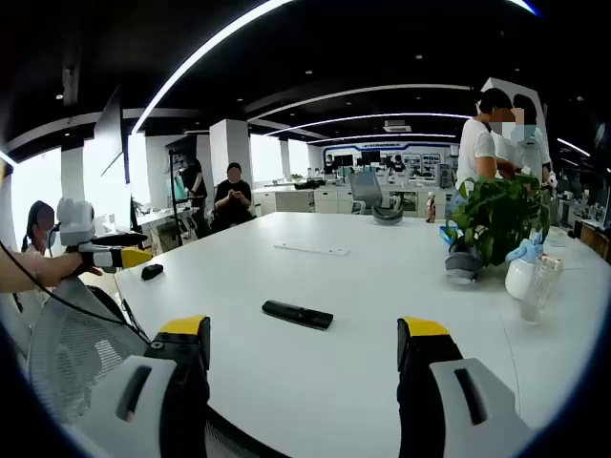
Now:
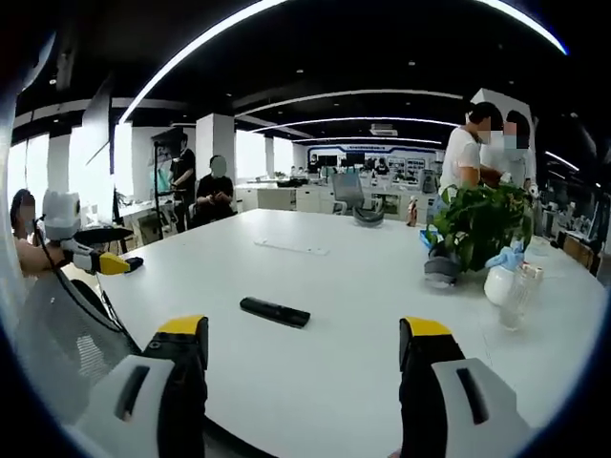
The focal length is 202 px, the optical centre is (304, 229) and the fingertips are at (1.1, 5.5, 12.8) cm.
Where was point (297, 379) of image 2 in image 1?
[318, 381]
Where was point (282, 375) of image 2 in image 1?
[303, 377]
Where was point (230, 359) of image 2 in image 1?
[248, 360]
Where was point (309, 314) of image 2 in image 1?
[332, 315]
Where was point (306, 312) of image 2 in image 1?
[329, 313]
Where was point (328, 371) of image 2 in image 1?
[350, 373]
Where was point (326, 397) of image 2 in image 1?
[346, 399]
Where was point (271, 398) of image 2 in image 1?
[291, 400]
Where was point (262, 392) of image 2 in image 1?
[281, 394]
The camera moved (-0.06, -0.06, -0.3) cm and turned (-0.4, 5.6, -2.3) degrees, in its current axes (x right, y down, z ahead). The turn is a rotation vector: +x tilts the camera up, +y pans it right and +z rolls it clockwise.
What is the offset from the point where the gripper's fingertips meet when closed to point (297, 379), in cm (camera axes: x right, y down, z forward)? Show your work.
Same point in image 1: (318, 381)
Lens distortion: too large to triangulate
Depth ~ 23.3 cm
Right of the camera ~ -1.0 cm
Down from the camera ~ 21.8 cm
From the fingertips = (right, down, depth) - fingertips = (-1.0, 21.8, 23.3) - (1.1, 5.5, 12.8) = (-2.1, 16.3, 10.5) cm
Between the fingers? no
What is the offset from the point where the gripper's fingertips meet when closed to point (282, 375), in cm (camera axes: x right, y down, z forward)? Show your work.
Same point in image 1: (303, 377)
Lens distortion: too large to triangulate
Depth ~ 24.0 cm
Right of the camera ~ -3.2 cm
Down from the camera ~ 21.7 cm
From the fingertips = (right, down, depth) - fingertips = (-3.2, 21.7, 24.0) - (1.1, 5.5, 12.8) = (-4.3, 16.2, 11.2) cm
Between the fingers? no
